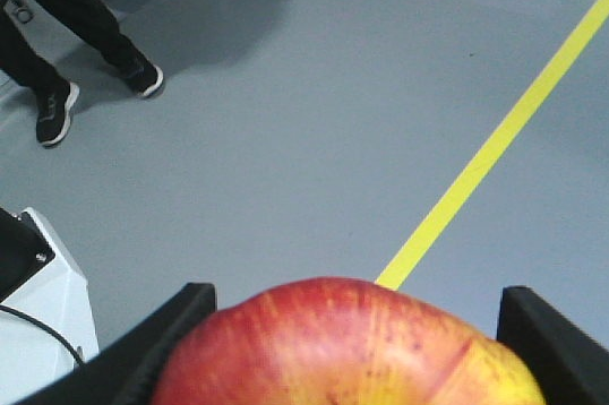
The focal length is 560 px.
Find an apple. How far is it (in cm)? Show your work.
Position in the image: (328, 376)
Opposite edges: (161, 376), (531, 376)
Size in pixels = 531 − 161 = 370 px
Real size ≈ 6.1 cm
Depth = focal length × real size ÷ size in pixels = 560 × 6.1 ÷ 370 = 9.2 cm
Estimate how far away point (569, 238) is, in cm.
120.2
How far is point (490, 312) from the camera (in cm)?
115.0
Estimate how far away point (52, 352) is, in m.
0.518
